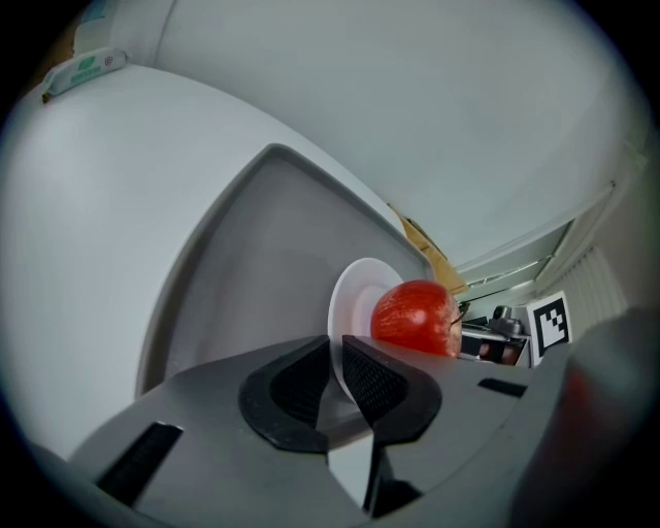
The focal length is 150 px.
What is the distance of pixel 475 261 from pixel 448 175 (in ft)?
3.228

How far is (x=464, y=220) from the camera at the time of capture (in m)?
0.639

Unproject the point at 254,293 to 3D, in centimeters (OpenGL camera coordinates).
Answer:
(-5.1, -2.0, -9.4)

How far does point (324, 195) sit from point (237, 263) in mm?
132

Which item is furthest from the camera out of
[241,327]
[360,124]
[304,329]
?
[360,124]

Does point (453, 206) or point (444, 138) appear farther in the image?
point (453, 206)

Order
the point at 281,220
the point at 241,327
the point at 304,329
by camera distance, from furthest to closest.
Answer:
1. the point at 281,220
2. the point at 304,329
3. the point at 241,327

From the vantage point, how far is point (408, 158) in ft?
1.348

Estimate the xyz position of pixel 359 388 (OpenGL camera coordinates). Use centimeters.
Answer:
(1.7, -7.8, -8.1)

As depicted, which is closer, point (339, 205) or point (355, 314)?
point (355, 314)

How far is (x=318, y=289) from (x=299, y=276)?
0.061 feet

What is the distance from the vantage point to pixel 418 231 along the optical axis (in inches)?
25.65

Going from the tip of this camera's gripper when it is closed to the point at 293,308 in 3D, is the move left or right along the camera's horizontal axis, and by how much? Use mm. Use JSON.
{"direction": "left", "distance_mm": 35}

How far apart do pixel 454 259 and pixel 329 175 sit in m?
1.223

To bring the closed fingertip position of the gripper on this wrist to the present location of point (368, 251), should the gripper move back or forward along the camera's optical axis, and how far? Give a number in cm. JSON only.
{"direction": "forward", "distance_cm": 8.7}

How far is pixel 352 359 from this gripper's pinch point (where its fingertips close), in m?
0.022

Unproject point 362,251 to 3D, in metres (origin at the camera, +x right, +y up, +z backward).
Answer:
(0.037, 0.015, -0.187)

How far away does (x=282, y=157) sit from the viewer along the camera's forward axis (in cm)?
15.2

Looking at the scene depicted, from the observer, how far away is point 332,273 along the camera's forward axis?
14.3cm

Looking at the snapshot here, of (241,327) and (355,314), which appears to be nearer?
(241,327)

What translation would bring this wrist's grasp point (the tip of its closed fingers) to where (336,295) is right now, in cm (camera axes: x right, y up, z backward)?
(-0.4, 2.6, -2.2)

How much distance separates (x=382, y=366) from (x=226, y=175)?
204mm

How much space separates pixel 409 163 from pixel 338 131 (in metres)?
0.250

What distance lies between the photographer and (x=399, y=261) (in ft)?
0.813

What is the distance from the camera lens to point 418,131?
332 mm

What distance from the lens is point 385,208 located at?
0.360 m

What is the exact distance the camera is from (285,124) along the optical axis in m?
0.320
